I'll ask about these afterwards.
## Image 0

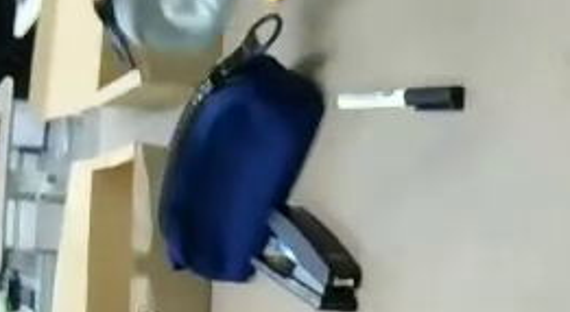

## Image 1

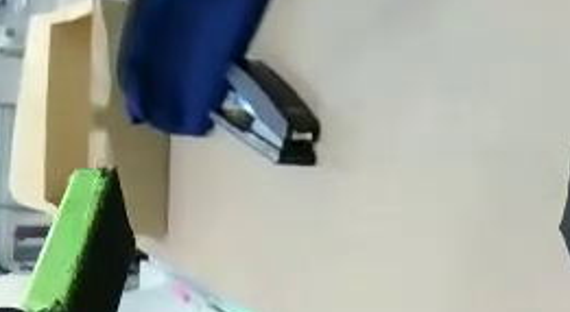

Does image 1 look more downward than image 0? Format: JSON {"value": "yes"}
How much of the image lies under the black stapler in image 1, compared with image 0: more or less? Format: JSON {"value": "more"}
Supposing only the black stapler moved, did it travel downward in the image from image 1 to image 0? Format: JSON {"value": "yes"}
